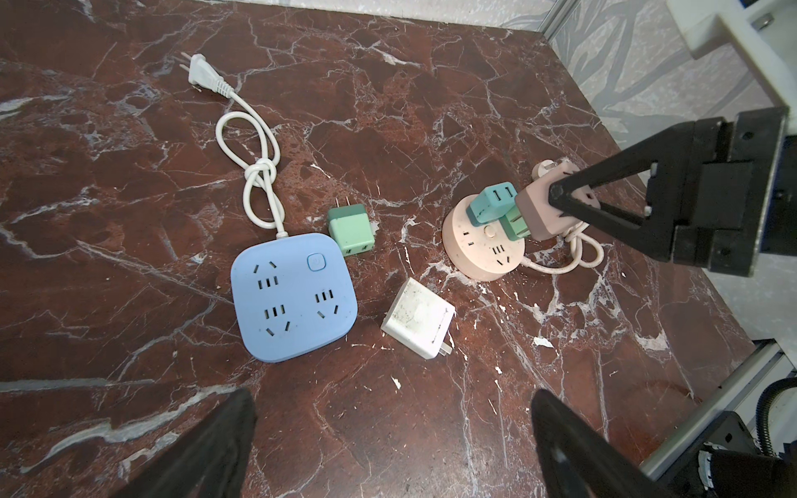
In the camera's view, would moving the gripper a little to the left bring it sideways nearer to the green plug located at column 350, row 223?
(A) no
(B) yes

B

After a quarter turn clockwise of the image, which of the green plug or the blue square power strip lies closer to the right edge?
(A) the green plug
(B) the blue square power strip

A

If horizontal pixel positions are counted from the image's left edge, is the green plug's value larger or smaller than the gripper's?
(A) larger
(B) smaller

B

